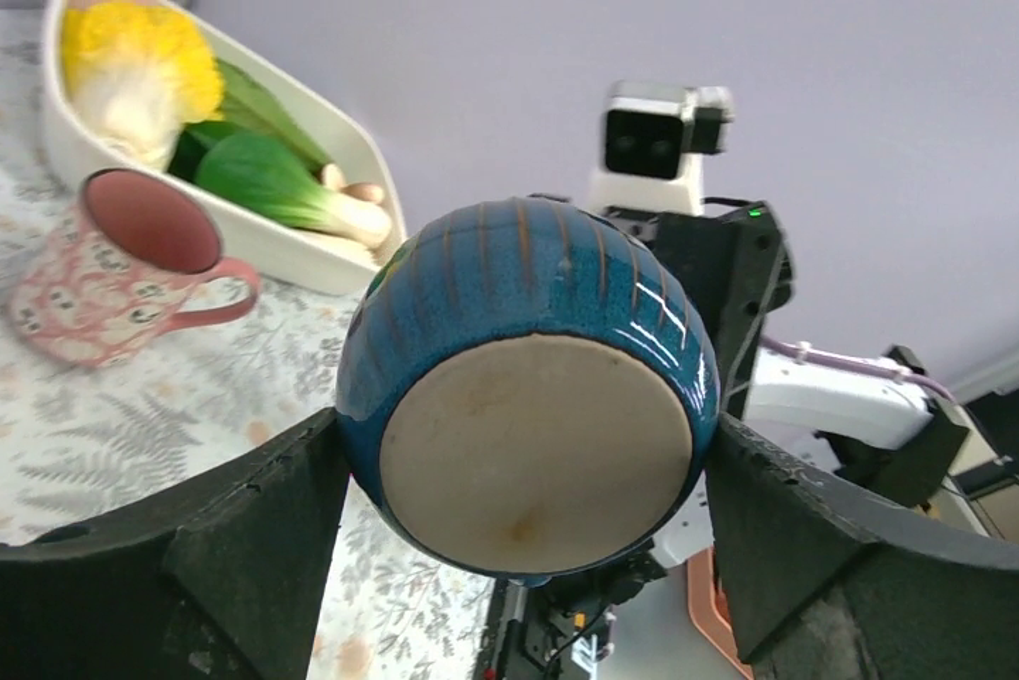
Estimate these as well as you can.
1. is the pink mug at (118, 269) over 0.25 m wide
No
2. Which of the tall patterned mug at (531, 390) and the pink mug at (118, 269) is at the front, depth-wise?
The tall patterned mug
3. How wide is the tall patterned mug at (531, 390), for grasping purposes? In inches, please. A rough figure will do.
Approx. 3 in
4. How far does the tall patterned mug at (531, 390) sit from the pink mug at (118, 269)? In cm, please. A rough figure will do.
Approx. 37 cm
